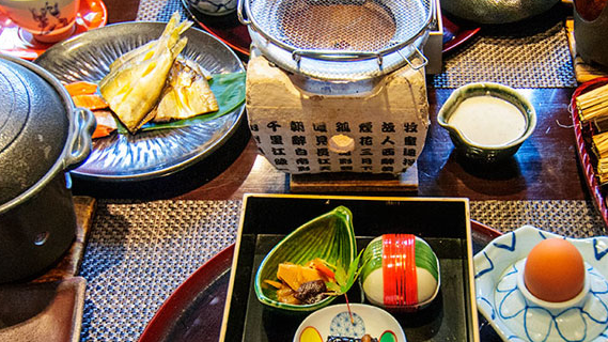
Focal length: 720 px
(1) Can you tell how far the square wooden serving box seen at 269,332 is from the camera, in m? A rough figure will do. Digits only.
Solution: 0.55
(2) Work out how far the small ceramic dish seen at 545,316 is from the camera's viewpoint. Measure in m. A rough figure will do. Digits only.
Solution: 0.51
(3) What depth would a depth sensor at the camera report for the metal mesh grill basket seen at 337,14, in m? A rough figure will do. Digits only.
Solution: 0.57
